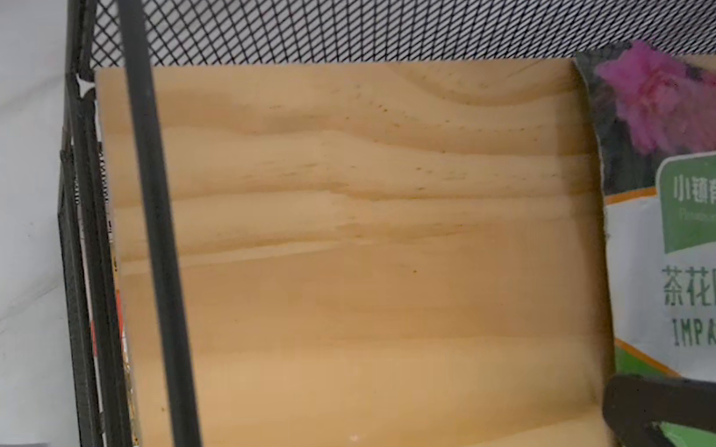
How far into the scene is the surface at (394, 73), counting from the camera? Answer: From the lens, the surface at (394, 73) is about 201 mm away.
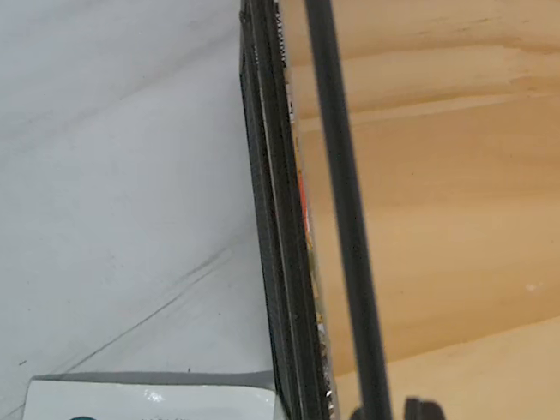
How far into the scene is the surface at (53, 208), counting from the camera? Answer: From the lens, the surface at (53, 208) is about 307 mm away.
